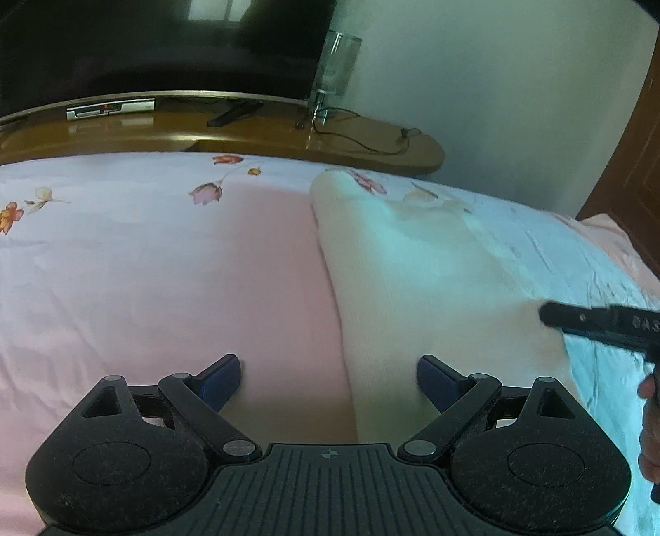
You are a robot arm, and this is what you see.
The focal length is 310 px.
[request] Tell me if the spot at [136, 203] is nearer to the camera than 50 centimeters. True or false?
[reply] True.
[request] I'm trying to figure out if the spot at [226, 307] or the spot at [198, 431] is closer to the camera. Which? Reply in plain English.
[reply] The spot at [198, 431] is nearer the lens.
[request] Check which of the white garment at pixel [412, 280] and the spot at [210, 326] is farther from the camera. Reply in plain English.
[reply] The white garment at pixel [412, 280] is more distant.
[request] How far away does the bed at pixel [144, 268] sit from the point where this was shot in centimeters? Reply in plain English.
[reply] The bed at pixel [144, 268] sits about 16.8 centimeters away.
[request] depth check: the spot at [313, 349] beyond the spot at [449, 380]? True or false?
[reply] True.
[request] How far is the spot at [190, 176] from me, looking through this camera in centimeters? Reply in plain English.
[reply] 25.5 centimeters, roughly.
